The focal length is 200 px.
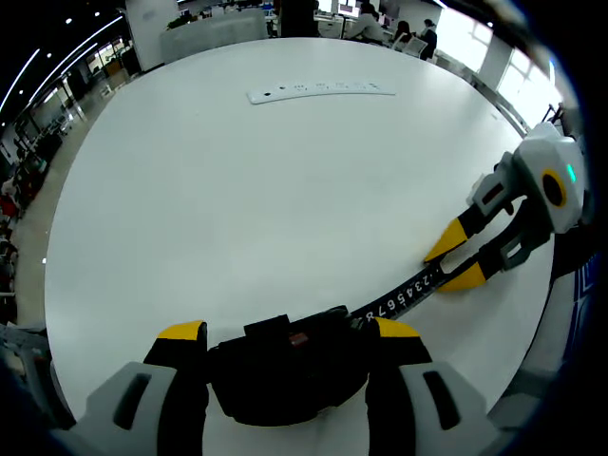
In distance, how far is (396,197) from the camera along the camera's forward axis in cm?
19.0

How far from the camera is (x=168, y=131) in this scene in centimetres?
22.3

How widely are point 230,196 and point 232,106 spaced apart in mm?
173

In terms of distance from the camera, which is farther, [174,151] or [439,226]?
[174,151]

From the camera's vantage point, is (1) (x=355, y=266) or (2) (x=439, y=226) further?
(2) (x=439, y=226)

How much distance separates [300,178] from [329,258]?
0.08 meters

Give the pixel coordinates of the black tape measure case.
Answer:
(285,375)

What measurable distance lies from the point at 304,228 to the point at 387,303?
9.1 centimetres

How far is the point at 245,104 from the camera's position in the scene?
0.25 metres

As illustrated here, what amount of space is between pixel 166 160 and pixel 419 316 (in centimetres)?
32.0

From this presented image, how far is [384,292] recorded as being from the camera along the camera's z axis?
151 mm

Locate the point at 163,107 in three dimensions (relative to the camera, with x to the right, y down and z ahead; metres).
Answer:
(-0.256, -0.244, 0.258)

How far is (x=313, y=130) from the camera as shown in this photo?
0.734 feet

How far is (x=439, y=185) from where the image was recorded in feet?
0.67

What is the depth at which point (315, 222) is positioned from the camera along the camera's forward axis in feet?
0.56

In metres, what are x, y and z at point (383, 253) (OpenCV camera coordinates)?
(0.073, 0.014, 0.164)

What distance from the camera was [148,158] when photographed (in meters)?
0.20

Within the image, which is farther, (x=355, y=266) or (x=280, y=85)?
(x=280, y=85)
